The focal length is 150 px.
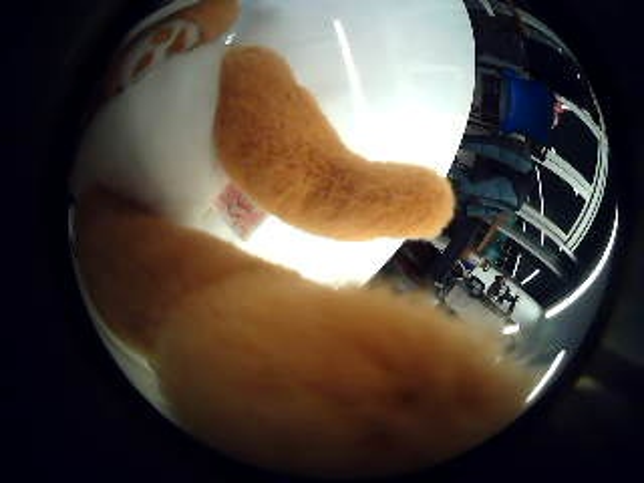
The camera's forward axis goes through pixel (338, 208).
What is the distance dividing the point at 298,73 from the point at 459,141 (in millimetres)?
272

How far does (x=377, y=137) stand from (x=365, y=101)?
0.030 metres

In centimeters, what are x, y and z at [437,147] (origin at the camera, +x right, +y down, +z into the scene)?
(12.8, -7.6, 16.7)

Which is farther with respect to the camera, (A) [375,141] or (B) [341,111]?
(A) [375,141]

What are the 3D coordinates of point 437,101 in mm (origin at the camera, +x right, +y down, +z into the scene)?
(111, -117, 127)

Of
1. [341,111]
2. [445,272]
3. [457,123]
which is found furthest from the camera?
[445,272]

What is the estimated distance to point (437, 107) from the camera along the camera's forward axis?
13.2 centimetres

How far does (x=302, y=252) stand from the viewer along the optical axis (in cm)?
12.5

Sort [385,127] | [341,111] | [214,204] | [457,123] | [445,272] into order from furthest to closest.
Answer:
1. [445,272]
2. [457,123]
3. [385,127]
4. [341,111]
5. [214,204]

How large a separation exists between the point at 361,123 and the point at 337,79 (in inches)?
1.35

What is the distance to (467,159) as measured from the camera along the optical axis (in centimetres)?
178.7

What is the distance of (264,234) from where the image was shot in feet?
0.315

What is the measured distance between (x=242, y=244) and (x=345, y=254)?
105 mm

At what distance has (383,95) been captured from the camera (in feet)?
0.307

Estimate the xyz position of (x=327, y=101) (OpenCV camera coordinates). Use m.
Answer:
(-0.007, -0.062, 0.078)

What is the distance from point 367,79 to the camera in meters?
0.081

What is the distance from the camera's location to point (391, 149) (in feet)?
0.407

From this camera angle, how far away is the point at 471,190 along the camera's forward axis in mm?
837

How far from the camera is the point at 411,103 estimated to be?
0.363 ft

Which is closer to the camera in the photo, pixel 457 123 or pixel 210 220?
pixel 210 220

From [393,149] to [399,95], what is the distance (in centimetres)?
4.8

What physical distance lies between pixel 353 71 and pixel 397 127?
0.061m

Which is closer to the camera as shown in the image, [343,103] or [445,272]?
[343,103]
